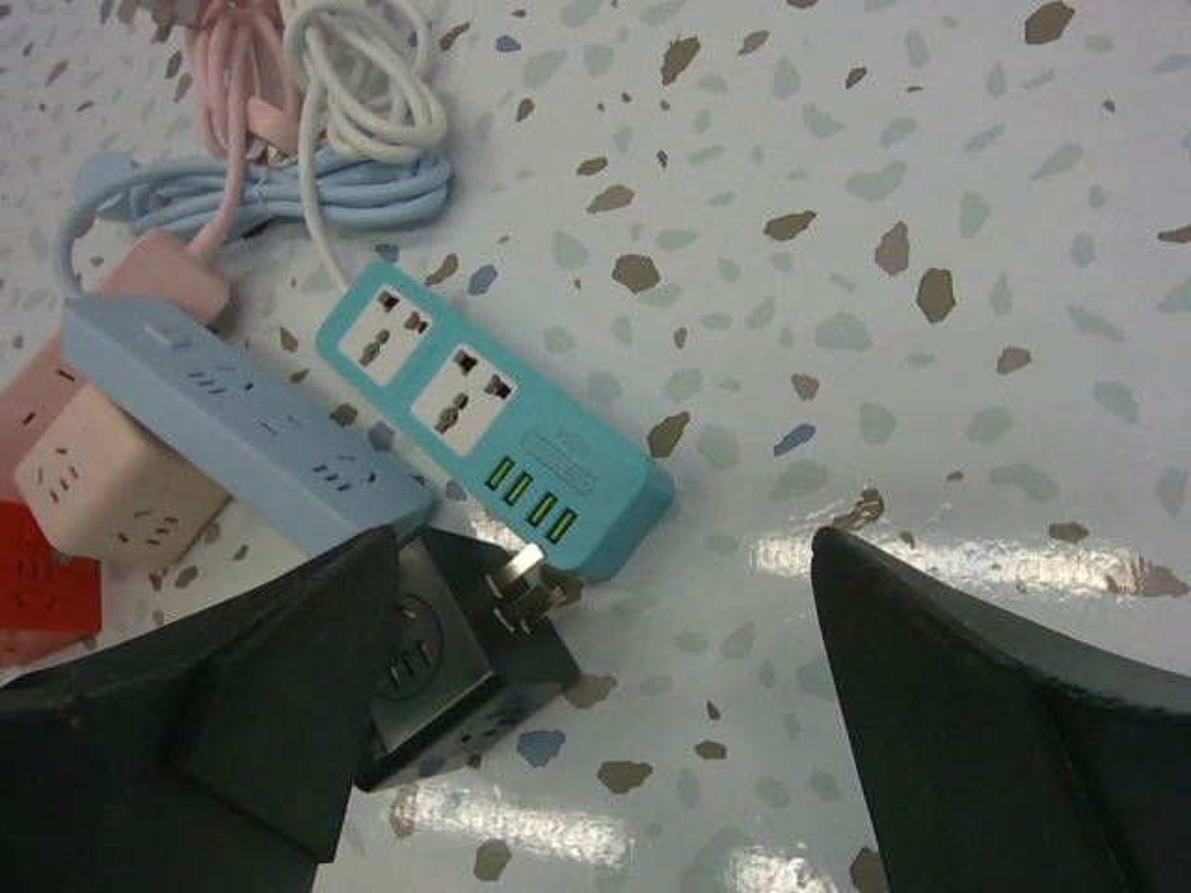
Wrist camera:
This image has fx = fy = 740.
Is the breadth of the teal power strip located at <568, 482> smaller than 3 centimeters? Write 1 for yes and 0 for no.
0
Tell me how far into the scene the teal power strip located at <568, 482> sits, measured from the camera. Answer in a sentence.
Relative to the camera, the teal power strip located at <568, 482> sits at a depth of 24.8 centimeters.
